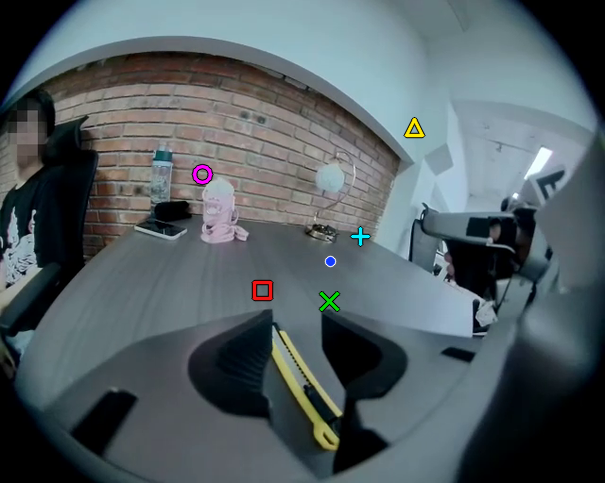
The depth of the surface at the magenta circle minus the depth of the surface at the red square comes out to 8.5 in.
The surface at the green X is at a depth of 10.1 in.
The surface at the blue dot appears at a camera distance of 16.9 in.
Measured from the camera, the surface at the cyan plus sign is 36.3 in away.
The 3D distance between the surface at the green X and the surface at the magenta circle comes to 24.0 in.
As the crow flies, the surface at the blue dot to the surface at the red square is 9.8 in.
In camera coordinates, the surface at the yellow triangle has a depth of 26.5 in.
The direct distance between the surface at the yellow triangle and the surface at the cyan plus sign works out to 35.2 in.
